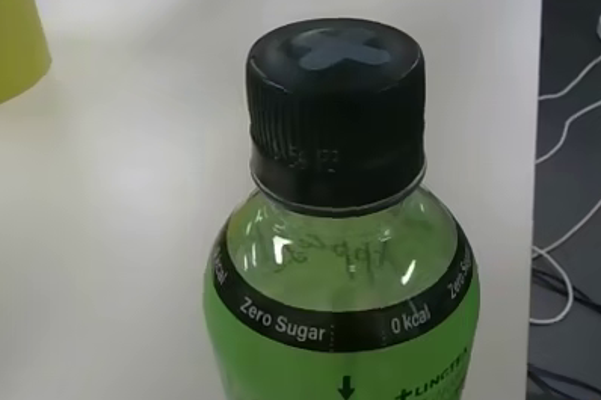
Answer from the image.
(1) If you rotated this photo by 180 degrees, would the bottle at (342, 323) be the lower of the two, compared with the black cap at (334, 115)?
[A] no
[B] yes
Solution: [A]
(2) If objects in the photo were listed from top to bottom, which of the bottle at (342, 323) or the black cap at (334, 115) would come later?
[A] the black cap
[B] the bottle
Solution: [B]
